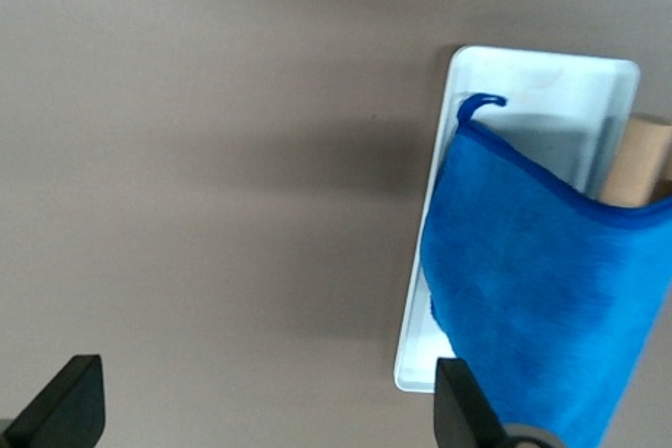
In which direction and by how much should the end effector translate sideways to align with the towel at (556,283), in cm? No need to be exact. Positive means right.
+12
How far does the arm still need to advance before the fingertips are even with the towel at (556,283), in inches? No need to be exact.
3
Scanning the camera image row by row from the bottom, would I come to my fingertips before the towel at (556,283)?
yes
